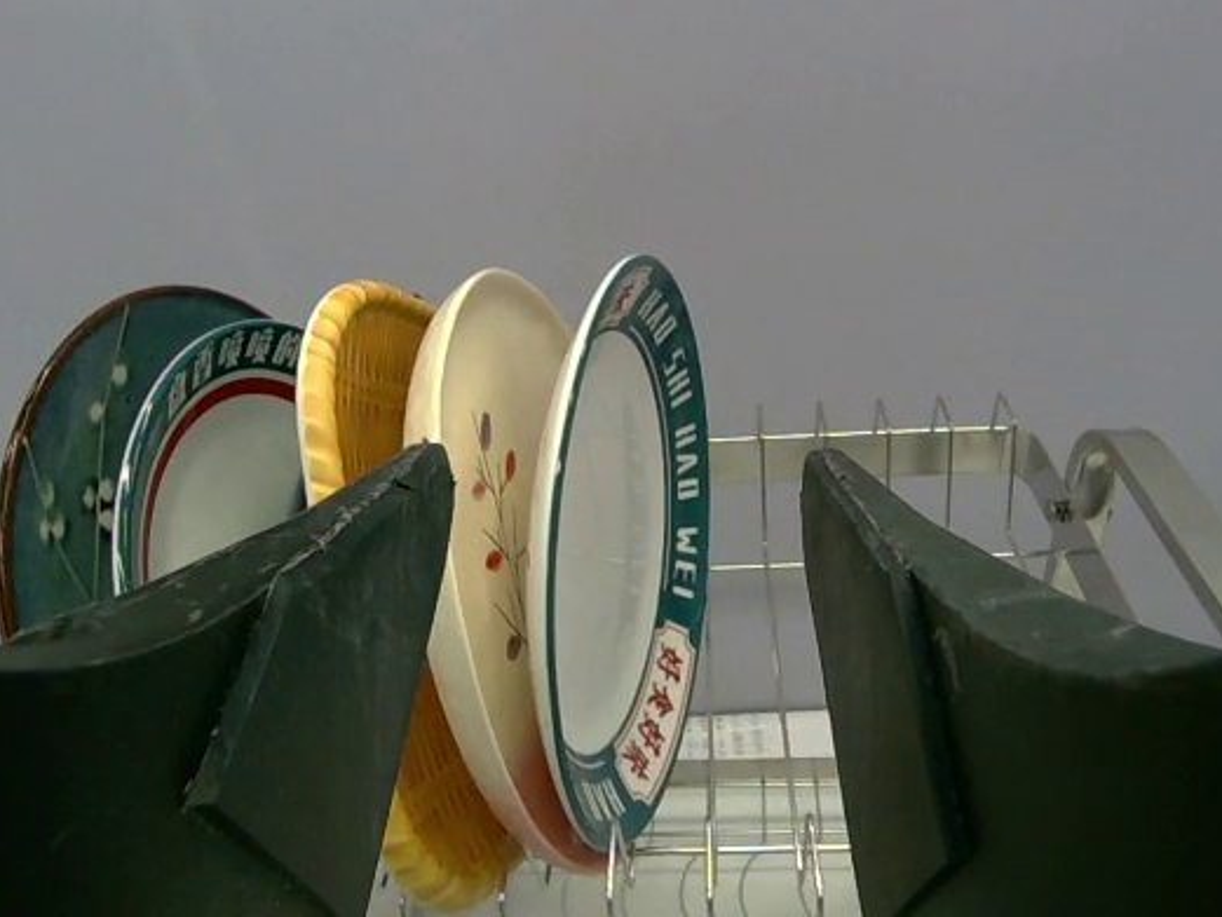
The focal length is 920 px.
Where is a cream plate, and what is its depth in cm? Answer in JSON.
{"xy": [493, 348], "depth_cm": 32.0}
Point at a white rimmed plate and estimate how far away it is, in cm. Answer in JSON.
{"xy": [212, 470], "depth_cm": 32.1}
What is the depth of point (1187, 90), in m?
0.485
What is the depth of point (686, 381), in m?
0.398
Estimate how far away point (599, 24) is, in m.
0.475
